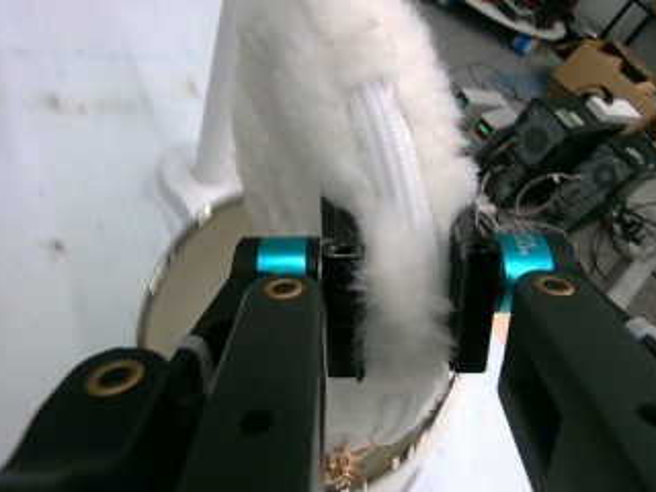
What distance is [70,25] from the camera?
1.203 feet

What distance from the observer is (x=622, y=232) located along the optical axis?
5.418 feet

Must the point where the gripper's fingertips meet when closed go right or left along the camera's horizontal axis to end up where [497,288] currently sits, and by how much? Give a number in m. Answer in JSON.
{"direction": "right", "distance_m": 0.017}

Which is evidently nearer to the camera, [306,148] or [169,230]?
[306,148]

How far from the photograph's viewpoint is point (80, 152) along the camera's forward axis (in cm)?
29.7

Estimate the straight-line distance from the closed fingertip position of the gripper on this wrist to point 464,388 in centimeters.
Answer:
20.5

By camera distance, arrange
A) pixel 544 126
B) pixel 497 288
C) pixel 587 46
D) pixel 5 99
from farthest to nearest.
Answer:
pixel 587 46 → pixel 544 126 → pixel 5 99 → pixel 497 288

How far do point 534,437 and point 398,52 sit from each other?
0.08 metres

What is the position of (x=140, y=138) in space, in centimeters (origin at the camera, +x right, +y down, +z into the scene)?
(-13.0, -7.5, 32.0)

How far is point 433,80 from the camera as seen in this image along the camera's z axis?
0.10 metres

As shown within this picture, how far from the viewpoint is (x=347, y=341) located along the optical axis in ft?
0.31

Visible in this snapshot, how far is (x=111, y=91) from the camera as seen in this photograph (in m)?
0.34

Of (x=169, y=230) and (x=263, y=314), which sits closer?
(x=263, y=314)

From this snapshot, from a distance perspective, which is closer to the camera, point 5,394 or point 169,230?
point 5,394

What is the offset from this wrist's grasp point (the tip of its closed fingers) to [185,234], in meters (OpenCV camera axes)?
(-0.075, -0.011, 0.078)

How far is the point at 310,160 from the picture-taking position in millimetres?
104

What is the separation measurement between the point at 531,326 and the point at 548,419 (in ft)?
0.05

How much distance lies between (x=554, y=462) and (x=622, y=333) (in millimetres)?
21

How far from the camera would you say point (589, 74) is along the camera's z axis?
2.15m

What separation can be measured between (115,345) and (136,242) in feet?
0.21

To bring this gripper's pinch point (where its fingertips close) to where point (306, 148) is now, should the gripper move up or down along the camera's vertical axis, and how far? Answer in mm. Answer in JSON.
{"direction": "up", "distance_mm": 29}

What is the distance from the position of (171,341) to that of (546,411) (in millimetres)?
144

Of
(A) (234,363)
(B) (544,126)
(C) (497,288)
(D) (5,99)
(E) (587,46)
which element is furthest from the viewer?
(E) (587,46)

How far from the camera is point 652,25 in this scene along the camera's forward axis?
2.31 metres

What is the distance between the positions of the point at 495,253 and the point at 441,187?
0.02m

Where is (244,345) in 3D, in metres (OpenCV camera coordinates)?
(-0.011, 0.014, 0.063)

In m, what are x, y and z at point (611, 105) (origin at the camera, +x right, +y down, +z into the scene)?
(0.940, -0.466, 1.406)
